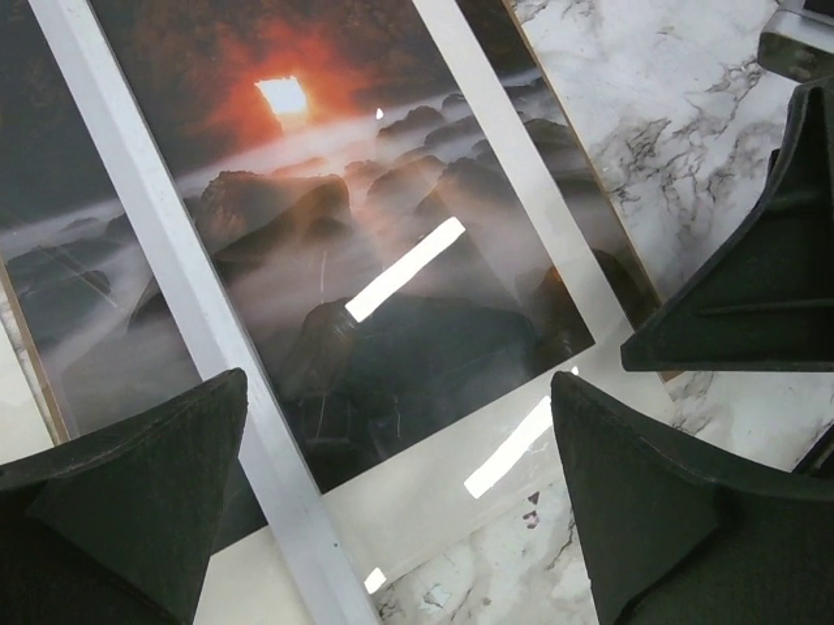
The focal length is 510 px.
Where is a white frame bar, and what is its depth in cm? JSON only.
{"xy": [336, 599], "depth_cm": 22.9}
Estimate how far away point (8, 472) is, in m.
0.079
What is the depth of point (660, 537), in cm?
8.3
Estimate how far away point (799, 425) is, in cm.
30.1
